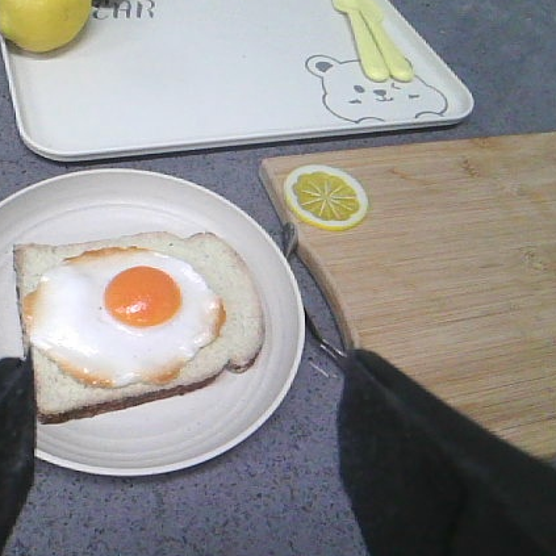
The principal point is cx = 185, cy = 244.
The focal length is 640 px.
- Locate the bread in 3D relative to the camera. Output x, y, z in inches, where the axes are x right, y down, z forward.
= (-2.3, 3.0, 12.5)
